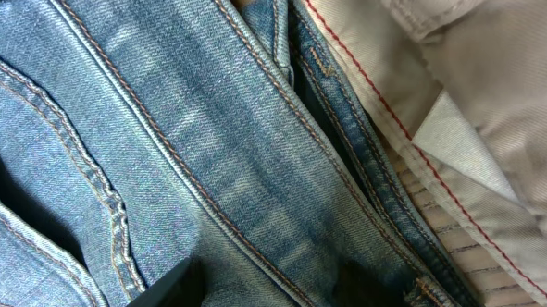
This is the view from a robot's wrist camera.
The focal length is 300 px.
Suppose the off-white garment seen at (486, 45) gets nudged to the right in the picture; would it end up more centred?
no

For the shortest reach from an image edge to the jeans seen at (180, 146), should the arm enter from the left or right edge?
left

